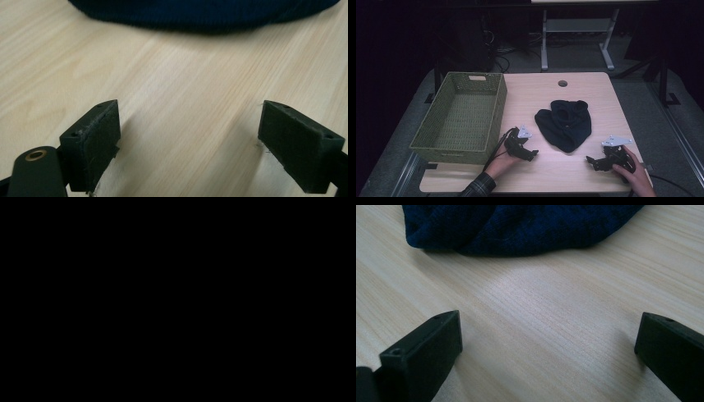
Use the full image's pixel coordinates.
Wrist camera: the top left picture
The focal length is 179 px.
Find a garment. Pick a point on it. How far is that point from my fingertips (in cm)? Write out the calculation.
Where the fingertips would meet: at (189, 110), depth ≈ 11.4 cm
Garment: at (205, 14), depth ≈ 13.3 cm
Ahead = object depth − fingertip depth = 13.3 − 11.4 = 1.9 cm
Right of the fingertips ≈ 1.4 cm
Down from the fingertips ≈ -7.0 cm
Total distance = √(ahead² + right² + down²) = √(1.9² + 1.4² + (-7.0)²) = 7.4 cm
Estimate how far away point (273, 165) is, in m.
0.100
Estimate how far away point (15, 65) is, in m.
0.124
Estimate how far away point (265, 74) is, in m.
0.123
